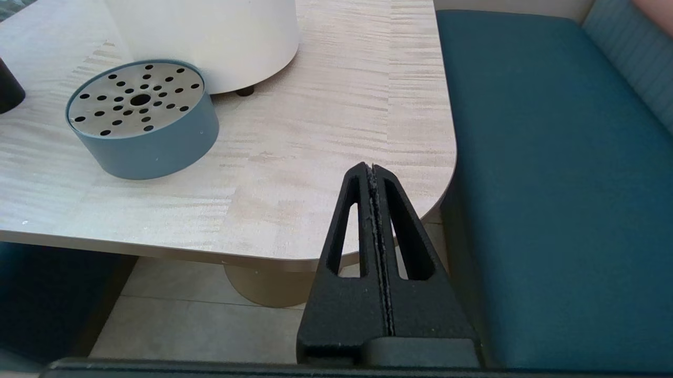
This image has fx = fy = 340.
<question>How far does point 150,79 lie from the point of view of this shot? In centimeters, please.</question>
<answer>32.7 centimeters</answer>
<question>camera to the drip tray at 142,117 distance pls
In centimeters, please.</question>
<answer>29.1 centimeters</answer>
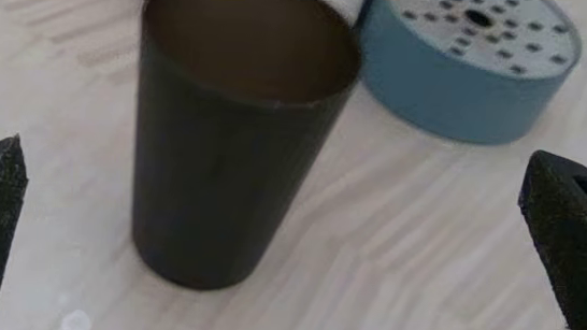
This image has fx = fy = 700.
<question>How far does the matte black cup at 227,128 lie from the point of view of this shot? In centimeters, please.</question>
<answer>23.9 centimeters</answer>
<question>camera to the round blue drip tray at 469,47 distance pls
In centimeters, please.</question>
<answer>41.2 centimeters</answer>
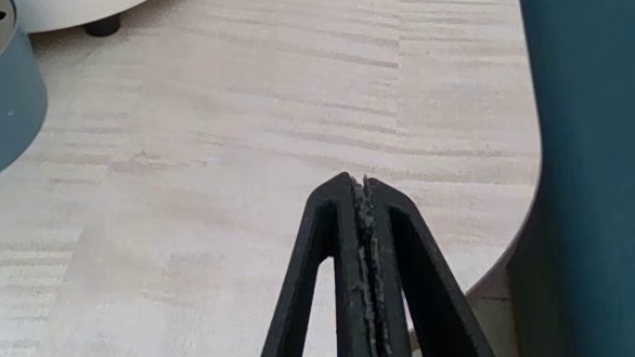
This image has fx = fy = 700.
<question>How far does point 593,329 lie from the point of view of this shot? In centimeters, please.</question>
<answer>64.0 centimeters</answer>
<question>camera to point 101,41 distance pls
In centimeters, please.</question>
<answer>38.4 centimeters</answer>
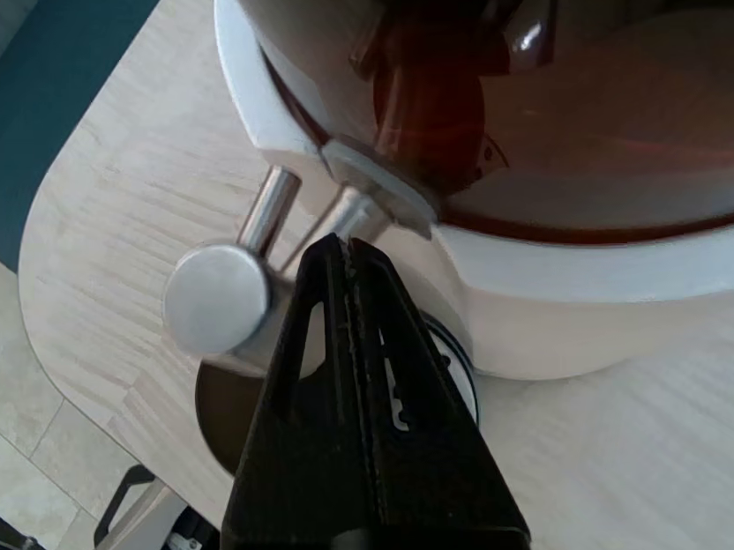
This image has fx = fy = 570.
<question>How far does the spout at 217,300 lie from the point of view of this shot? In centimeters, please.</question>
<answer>11.3 centimeters</answer>
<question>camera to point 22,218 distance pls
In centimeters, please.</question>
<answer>85.0 centimeters</answer>
